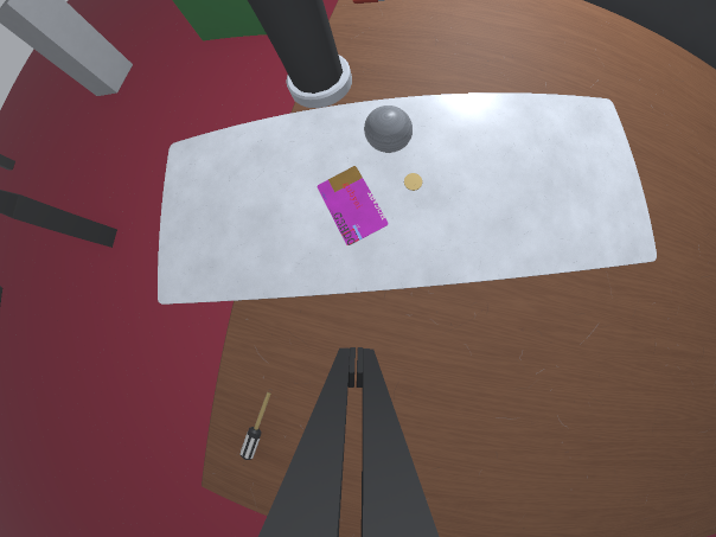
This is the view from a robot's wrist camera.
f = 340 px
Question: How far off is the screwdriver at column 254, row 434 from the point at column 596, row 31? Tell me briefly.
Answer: Close to 82.2cm.

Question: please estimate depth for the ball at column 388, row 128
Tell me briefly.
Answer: Estimated at 34.1cm.

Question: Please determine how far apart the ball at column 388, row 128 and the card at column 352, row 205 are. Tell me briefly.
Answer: Around 9.9cm.

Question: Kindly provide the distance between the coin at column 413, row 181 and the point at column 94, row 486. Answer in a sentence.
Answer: My estimate is 205.5cm.

